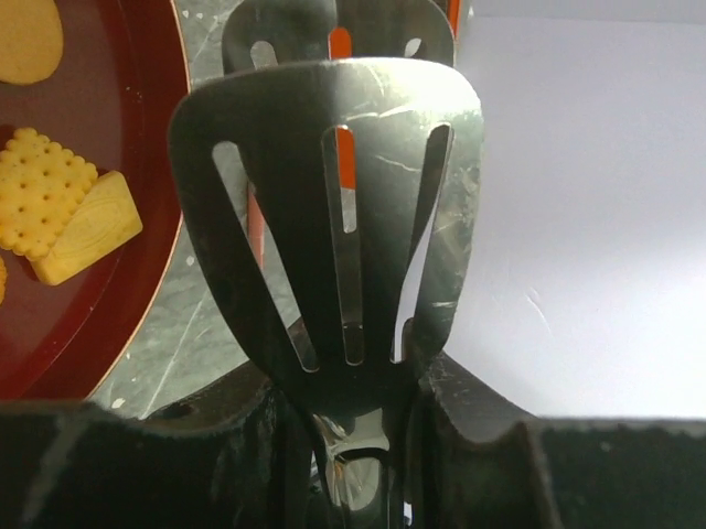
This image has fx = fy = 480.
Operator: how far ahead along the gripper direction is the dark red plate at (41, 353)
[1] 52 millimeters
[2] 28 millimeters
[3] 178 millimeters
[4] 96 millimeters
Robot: [2] 28 millimeters
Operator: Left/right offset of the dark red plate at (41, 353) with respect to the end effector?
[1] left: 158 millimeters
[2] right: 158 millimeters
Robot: [1] left: 158 millimeters
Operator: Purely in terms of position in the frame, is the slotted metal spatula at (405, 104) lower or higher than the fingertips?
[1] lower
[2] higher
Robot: [2] higher
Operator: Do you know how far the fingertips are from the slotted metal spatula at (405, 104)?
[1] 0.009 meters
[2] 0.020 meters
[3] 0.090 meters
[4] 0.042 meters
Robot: [3] 0.090 meters
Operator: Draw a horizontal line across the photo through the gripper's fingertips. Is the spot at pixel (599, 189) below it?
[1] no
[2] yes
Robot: [1] no
